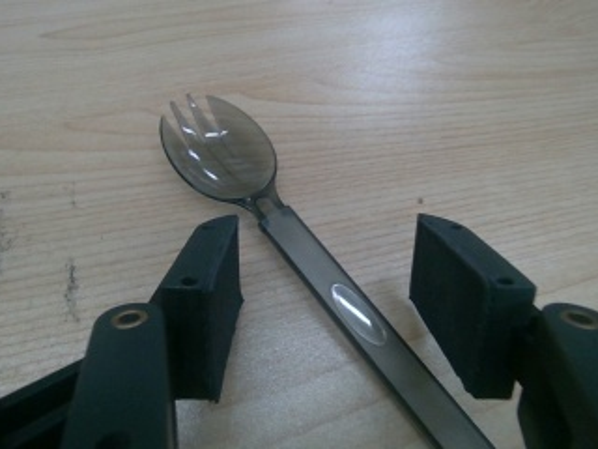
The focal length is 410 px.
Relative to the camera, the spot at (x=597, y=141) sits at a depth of 6 inches.
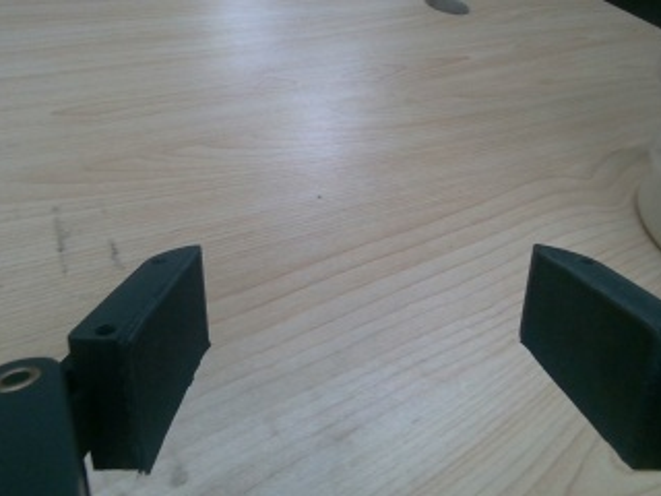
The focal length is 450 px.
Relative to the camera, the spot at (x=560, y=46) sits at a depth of 17 inches.
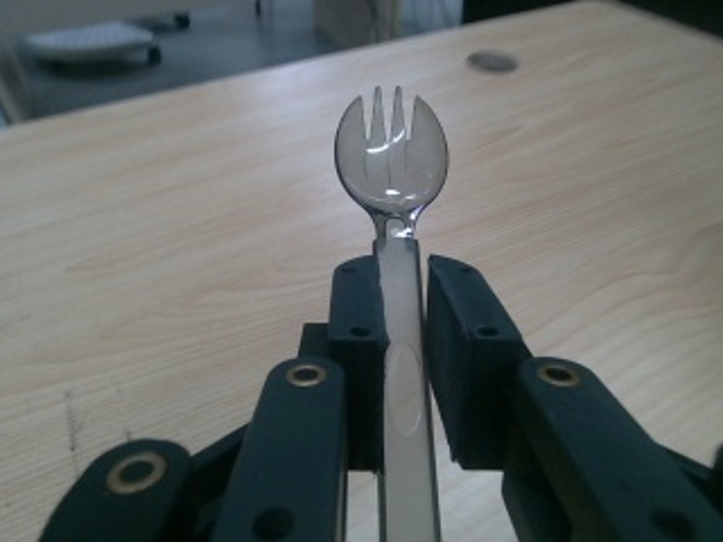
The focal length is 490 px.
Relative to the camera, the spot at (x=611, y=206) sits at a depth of 12 inches.
